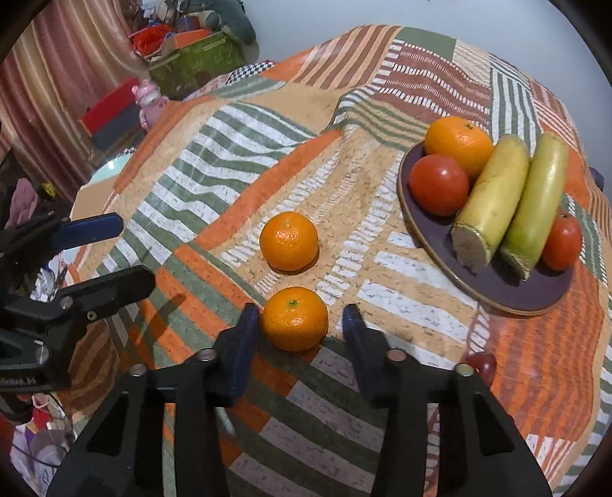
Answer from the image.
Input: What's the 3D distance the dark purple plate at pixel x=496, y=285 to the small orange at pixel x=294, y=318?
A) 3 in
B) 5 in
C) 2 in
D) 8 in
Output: B
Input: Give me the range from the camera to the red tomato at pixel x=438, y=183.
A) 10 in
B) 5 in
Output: B
